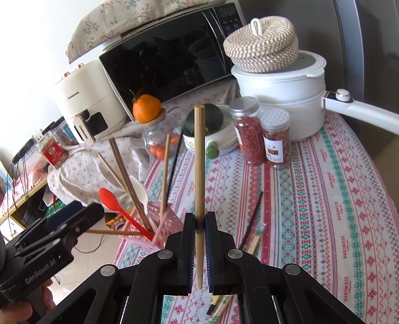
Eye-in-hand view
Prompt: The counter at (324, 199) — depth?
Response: Estimated at 28.2 centimetres.

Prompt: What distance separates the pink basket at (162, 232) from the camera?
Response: I'd estimate 25.7 centimetres.

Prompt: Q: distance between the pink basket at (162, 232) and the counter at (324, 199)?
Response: It comes to 29.2 centimetres.

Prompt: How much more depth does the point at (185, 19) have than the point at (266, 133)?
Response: That's about 8.0 centimetres.

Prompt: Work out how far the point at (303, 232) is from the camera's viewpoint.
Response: Roughly 26.0 centimetres.

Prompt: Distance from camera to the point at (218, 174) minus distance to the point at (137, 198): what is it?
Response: 17.2 centimetres, approximately.

